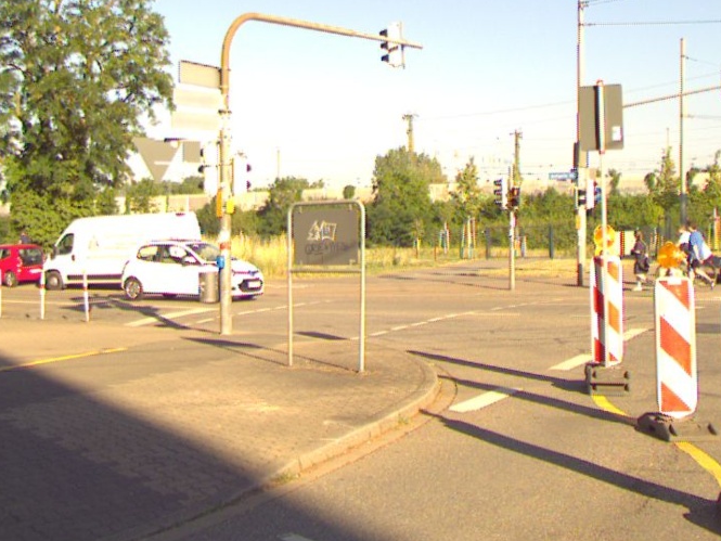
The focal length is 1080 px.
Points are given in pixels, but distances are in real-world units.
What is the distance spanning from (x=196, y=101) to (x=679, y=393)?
10.6 m

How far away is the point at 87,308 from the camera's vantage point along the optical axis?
2380 centimetres

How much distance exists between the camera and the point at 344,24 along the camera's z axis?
20842 mm

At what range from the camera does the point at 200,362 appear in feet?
39.4

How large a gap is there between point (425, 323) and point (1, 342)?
7.07m

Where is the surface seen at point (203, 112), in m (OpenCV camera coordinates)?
(-2.60, -2.50, 17.39)

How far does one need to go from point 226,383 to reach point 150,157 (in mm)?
7940

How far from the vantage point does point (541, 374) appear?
11.8 m

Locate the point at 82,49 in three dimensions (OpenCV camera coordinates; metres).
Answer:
(-12.03, -9.21, 45.39)

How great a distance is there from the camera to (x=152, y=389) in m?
9.84

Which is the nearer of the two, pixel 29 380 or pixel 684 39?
pixel 29 380

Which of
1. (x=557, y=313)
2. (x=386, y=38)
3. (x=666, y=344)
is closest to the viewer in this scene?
(x=666, y=344)

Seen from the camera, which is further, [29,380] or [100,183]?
[100,183]

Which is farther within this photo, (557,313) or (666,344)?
(557,313)

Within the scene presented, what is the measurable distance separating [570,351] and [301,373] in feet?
14.3

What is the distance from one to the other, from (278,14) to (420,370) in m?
9.37

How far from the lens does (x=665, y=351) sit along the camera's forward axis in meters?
8.77

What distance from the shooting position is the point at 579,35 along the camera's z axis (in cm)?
3965

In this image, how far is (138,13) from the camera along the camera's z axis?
4331 cm

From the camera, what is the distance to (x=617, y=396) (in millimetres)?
10266

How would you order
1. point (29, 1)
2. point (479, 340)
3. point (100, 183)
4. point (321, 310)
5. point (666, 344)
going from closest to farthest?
point (666, 344) < point (479, 340) < point (321, 310) < point (29, 1) < point (100, 183)

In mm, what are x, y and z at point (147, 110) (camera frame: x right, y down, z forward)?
(-10009, -7238, 49590)

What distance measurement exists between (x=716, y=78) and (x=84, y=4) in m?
25.7
